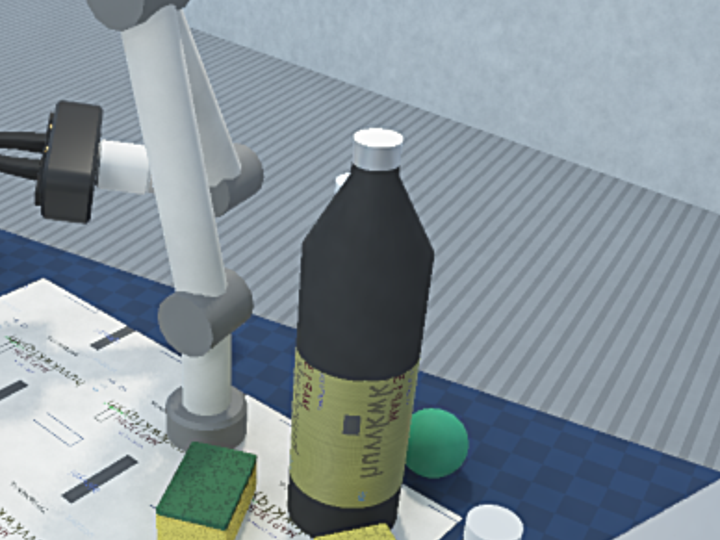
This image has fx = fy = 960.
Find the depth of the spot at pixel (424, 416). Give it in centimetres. Around 79.2 centimeters
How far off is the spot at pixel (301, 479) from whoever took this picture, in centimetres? Around 71.6 centimeters
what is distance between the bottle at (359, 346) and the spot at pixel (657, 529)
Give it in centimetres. Around 29.6 centimeters
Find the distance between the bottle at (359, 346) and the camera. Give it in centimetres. Around 64.0 centimeters
